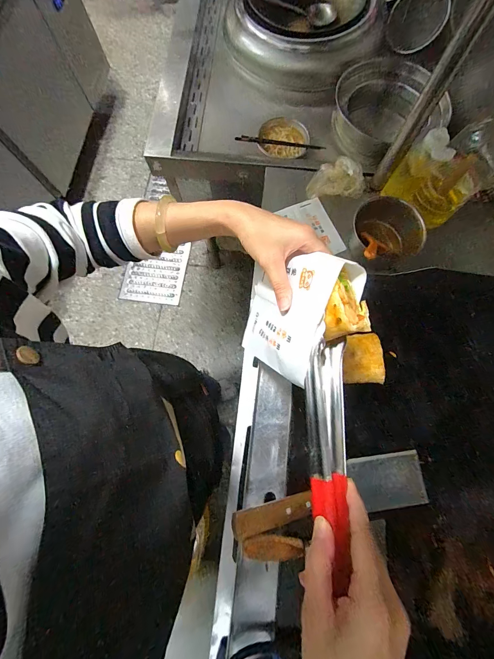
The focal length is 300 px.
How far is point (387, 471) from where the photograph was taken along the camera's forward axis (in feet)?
1.48

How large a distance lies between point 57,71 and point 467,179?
1.71 m

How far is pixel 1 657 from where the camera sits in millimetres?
163

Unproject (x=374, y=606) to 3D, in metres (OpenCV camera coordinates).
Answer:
(0.079, 0.169, 0.202)

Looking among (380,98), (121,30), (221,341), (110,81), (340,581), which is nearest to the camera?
(340,581)

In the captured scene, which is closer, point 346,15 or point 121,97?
point 346,15

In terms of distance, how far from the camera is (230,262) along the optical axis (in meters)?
1.50

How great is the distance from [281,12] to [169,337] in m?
1.28

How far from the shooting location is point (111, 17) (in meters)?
1.85

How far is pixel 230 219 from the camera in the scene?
31.6 cm

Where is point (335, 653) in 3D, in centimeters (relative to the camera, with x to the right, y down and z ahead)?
(5.6, 19.8, 20.5)

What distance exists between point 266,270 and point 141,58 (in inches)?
105.28

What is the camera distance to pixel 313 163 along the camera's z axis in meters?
0.76

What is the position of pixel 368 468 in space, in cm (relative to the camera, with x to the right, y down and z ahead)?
(17.9, 19.9, 45.7)

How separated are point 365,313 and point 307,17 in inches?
45.63

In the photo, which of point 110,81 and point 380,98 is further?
point 110,81

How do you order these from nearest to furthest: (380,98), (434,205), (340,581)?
(340,581) < (434,205) < (380,98)

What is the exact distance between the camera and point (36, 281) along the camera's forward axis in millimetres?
297

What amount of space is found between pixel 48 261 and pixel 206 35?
3.664ft

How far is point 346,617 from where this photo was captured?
207 mm

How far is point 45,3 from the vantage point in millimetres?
1131

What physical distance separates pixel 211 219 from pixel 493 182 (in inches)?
24.07

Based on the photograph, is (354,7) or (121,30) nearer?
(354,7)
